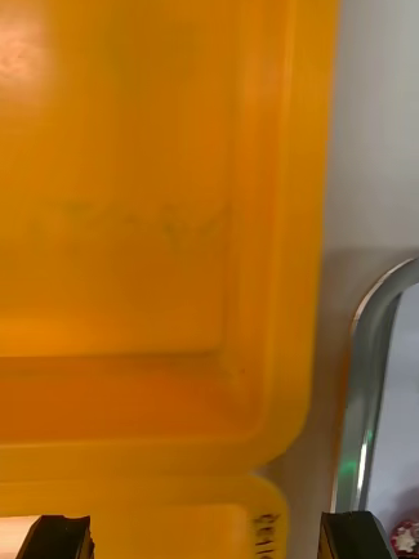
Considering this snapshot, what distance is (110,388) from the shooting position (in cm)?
21.1

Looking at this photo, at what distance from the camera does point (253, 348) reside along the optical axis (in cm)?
19.3

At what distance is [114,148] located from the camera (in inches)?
8.38

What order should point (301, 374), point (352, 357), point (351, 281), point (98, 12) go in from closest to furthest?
point (301, 374) → point (98, 12) → point (352, 357) → point (351, 281)

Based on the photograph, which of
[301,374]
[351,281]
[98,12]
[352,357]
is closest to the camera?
[301,374]

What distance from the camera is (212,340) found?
0.788ft

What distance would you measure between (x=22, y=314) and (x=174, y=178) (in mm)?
91

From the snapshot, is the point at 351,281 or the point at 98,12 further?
the point at 351,281

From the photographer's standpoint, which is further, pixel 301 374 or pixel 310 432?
pixel 310 432

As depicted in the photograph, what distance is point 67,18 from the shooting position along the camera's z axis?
198 mm

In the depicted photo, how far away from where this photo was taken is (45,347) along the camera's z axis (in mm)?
231

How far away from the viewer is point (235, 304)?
0.23 meters

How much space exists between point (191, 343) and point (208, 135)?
9.4 centimetres

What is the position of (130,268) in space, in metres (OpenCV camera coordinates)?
(-0.035, -0.005, 0.227)

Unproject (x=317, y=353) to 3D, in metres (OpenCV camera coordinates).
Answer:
(0.054, 0.037, 0.252)

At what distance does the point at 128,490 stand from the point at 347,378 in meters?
0.10

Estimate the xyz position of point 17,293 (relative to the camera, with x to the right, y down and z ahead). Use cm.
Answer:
(-8.5, 0.6, 22.4)

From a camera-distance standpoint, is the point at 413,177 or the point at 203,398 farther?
the point at 413,177

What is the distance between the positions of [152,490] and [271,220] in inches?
4.17

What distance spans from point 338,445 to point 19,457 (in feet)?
0.46

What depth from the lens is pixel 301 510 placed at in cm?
27.5

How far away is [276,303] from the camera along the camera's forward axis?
170 mm

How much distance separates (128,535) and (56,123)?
20.7 centimetres
